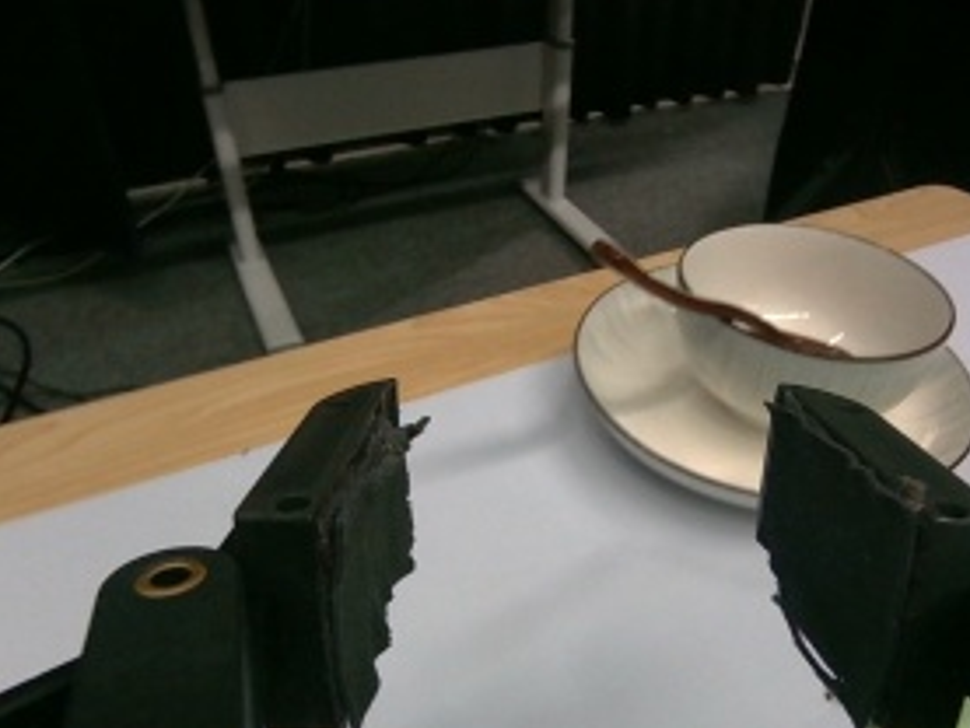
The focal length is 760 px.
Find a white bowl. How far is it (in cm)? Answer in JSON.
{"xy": [838, 288], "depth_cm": 36.5}
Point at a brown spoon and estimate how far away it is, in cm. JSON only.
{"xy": [733, 316], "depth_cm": 30.3}
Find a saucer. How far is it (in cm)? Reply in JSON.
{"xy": [670, 425], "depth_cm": 35.3}
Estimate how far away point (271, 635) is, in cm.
7.5
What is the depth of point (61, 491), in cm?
35.1
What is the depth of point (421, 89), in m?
1.689
